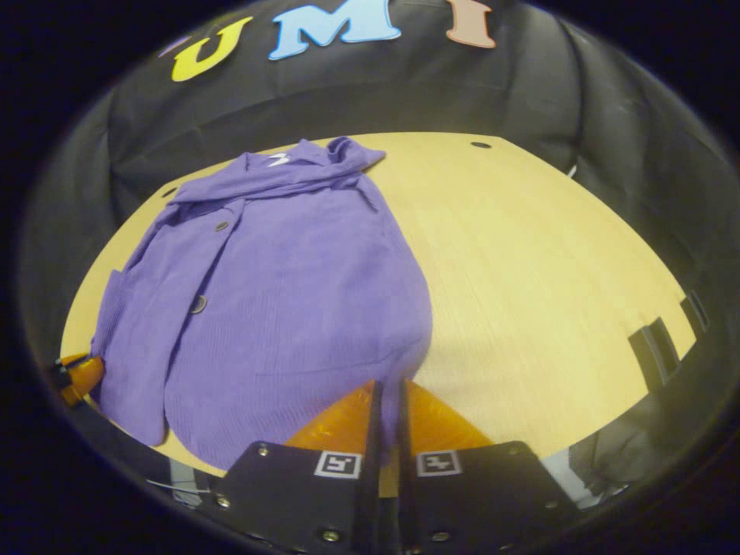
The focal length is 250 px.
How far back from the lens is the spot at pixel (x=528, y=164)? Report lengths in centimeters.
39.2 cm from the camera.
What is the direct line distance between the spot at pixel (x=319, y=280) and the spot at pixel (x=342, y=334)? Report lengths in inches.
Straight line: 2.3 in.
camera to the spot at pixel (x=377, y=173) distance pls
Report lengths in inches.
About 14.3 in from the camera.
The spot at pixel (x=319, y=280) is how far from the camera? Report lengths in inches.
It's 7.8 in away.
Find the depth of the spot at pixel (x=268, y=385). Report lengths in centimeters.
Roughly 13.5 cm.
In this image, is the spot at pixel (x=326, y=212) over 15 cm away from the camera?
yes
